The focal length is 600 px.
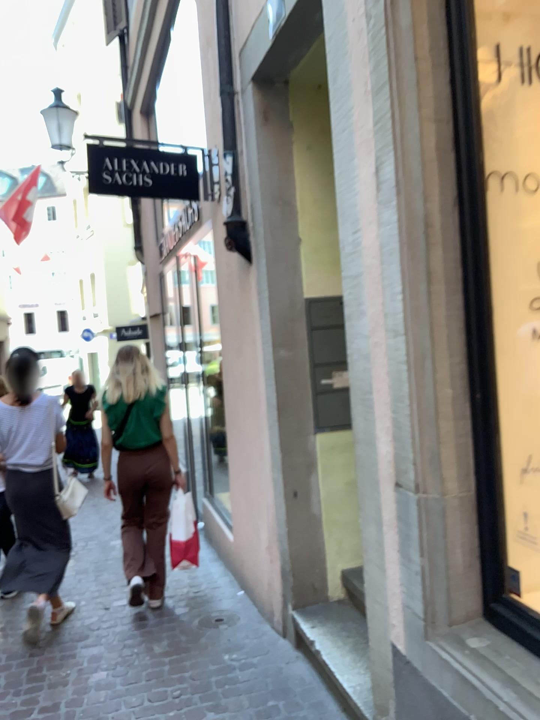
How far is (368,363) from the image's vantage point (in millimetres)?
1865

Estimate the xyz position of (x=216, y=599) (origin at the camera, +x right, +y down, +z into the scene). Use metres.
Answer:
(-0.34, 1.49, 3.73)

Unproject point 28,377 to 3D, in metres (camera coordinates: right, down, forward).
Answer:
(-1.40, 0.11, 3.47)

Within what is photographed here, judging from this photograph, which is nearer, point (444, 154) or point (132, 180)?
point (444, 154)

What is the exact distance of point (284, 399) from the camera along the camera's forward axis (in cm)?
295

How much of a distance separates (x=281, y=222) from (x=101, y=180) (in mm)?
1205

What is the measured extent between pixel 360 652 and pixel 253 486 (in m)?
1.22

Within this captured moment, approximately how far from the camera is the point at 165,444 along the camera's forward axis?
3795 millimetres

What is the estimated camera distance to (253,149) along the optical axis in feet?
9.96

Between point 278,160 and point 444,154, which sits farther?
point 278,160

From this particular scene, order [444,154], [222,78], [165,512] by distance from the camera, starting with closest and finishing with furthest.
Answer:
[444,154]
[222,78]
[165,512]

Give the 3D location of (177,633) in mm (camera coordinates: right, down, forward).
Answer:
(-512, 1499, 3285)

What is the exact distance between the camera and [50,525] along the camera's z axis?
3.52 m

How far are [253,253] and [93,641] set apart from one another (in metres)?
2.26

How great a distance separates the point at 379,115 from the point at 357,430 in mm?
989

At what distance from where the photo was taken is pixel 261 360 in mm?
2957

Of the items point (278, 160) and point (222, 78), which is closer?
point (278, 160)

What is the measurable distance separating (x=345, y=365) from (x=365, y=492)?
96 cm

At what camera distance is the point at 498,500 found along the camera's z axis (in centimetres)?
161

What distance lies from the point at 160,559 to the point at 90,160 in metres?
2.43

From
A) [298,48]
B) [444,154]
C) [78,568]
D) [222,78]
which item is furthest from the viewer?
[78,568]

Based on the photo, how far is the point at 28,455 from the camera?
3.46m

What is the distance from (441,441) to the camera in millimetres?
1604
